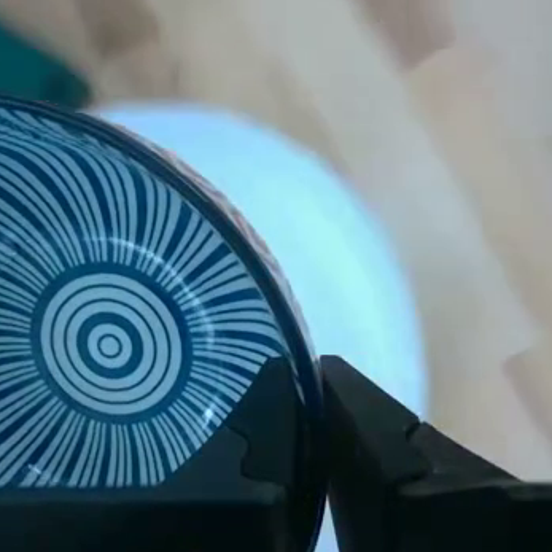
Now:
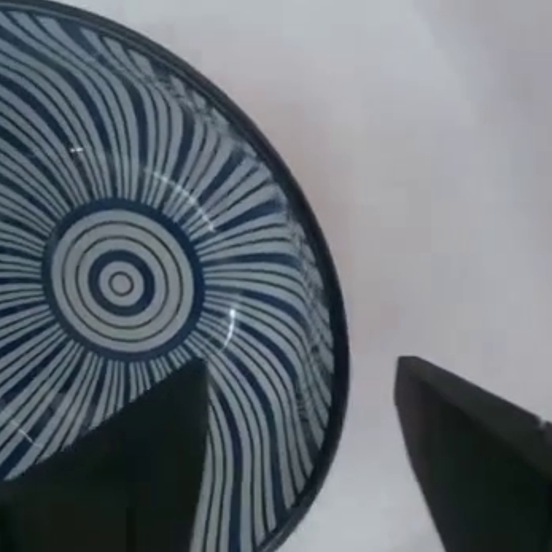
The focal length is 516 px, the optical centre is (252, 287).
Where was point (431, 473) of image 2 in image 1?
on the gripper
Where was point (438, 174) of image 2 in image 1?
[305, 300]
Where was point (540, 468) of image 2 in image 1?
on the gripper
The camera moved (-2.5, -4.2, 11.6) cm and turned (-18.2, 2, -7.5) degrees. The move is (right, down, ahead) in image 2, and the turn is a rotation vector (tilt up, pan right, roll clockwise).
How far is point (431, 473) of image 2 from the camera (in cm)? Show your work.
In image 1: it moves with the camera, so can't triangulate
Estimated depth ≈ 8.8 cm
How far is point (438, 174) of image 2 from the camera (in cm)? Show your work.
In image 1: (305, 300)
Lens distortion: small
With the camera's turn undone = (305, 300) rotated by (18.2, -2, 7.5) degrees = (297, 138)
Parallax in x = 297 − 438 = -141 px
Pixels from centre = 297 − 252 = 45 px
Depth = (focal length × move right − pixels from centre × move ahead) ÷ parallax = (516 × (-2.5) − 45 × 11.6) ÷ (-141) = (-1290 − 522) ÷ (-141) = -1812 ÷ (-141) = 12.9 cm
